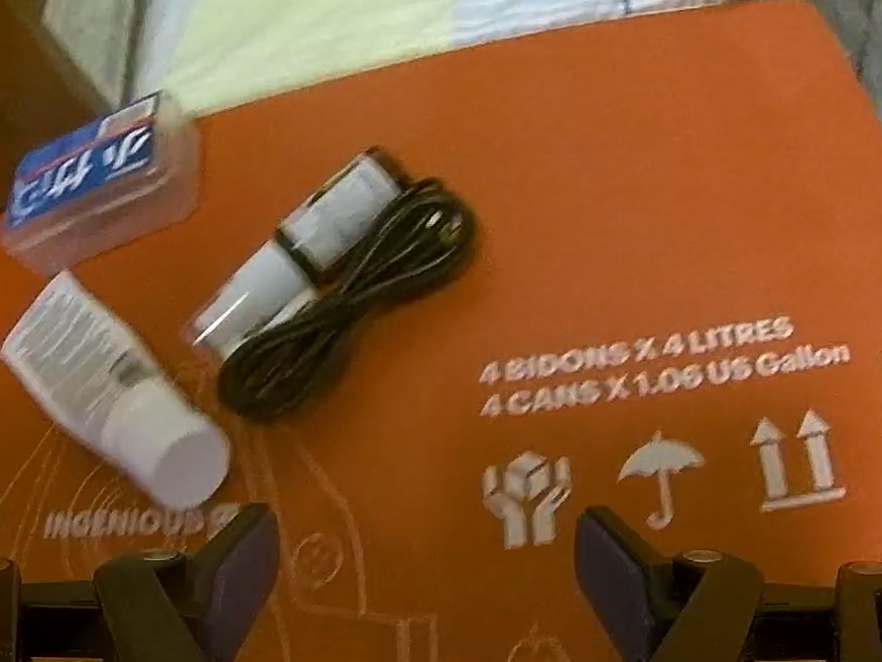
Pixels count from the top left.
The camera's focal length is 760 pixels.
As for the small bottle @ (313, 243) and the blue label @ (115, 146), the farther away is the blue label.
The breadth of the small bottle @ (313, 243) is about two centimetres.
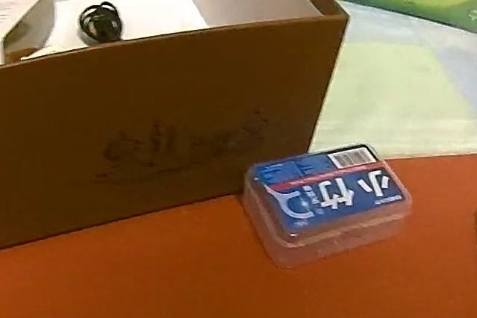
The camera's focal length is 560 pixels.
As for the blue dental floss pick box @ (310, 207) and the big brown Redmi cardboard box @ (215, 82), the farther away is the blue dental floss pick box.
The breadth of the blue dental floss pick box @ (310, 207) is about six centimetres.
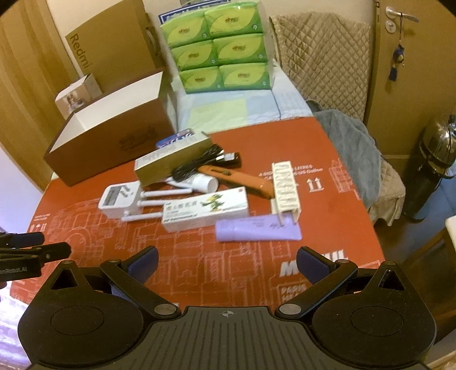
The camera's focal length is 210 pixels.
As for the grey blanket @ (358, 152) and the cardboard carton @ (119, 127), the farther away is the grey blanket.
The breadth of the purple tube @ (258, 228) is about three centimetres.
